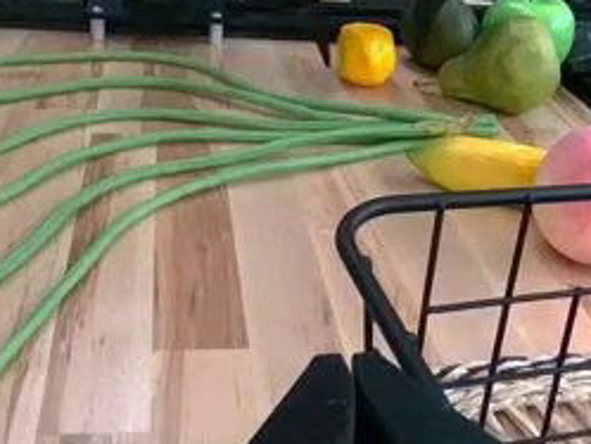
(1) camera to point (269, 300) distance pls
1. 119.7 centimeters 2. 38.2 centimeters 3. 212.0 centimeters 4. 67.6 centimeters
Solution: 2
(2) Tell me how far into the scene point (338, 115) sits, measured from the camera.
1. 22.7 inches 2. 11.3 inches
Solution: 1
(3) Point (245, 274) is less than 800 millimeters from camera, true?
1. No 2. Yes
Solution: 2
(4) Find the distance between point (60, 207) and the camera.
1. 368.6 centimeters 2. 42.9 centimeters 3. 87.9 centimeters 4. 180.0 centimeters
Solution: 2
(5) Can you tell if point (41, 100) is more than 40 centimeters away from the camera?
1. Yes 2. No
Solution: 1
